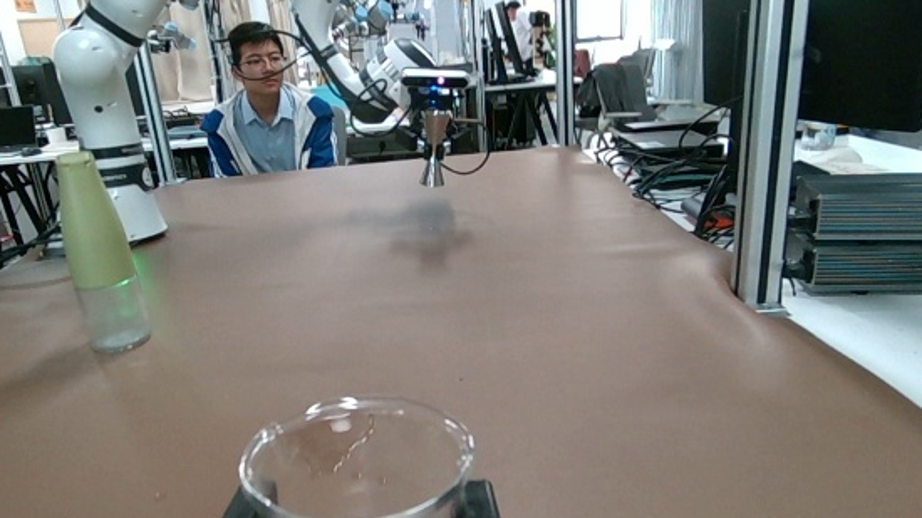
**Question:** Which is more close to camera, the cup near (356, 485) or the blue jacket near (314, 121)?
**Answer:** It looks like the cup is nearer.

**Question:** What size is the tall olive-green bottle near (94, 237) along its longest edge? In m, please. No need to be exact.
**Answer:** 0.24 metres, roughly.

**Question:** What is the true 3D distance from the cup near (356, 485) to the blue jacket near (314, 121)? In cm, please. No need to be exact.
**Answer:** About 226 centimetres apart.

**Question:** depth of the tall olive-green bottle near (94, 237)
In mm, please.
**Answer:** That's 740 millimetres.

